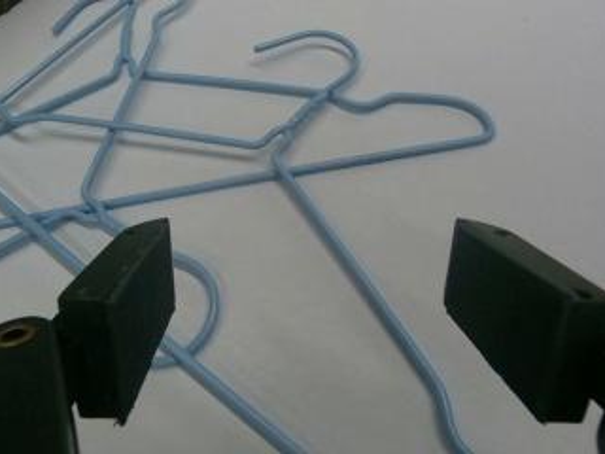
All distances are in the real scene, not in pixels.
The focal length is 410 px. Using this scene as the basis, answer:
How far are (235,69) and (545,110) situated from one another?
0.18 m

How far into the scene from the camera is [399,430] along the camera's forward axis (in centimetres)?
15.5

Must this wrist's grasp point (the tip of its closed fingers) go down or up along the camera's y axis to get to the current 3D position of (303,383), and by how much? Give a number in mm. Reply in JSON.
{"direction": "down", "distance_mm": 56}

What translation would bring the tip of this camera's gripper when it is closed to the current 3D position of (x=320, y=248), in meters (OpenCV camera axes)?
(0.008, 0.004, 0.080)

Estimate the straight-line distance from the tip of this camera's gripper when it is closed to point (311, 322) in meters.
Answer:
0.07

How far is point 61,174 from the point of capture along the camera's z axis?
0.713 ft

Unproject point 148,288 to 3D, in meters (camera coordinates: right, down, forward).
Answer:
(-0.030, 0.012, 0.079)

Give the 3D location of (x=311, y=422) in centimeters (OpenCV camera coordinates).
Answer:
(0.3, 7.4, 15.7)

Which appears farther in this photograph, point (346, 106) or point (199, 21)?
point (199, 21)

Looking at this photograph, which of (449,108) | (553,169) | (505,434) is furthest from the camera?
(449,108)

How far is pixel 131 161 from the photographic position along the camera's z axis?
22.1 cm

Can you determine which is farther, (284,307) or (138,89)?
(138,89)

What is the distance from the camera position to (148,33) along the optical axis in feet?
0.91

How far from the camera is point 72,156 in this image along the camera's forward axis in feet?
0.74

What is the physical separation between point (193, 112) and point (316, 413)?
17.5 cm

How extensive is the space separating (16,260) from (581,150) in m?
0.29

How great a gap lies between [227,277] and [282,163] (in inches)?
2.62

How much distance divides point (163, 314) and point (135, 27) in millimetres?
266

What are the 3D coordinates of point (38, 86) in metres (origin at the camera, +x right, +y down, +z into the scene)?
(-0.172, -0.092, 0.254)

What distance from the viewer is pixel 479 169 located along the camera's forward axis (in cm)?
21.3

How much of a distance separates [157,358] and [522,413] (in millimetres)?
142

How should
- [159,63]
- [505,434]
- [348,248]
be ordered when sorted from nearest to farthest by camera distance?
[505,434] → [348,248] → [159,63]

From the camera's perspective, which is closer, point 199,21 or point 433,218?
point 433,218

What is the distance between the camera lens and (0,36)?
0.918 feet

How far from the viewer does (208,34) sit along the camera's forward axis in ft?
0.89

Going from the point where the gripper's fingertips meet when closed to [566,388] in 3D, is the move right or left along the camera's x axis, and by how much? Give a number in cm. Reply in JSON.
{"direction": "right", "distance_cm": 4.5}

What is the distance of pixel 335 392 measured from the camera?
0.531 feet
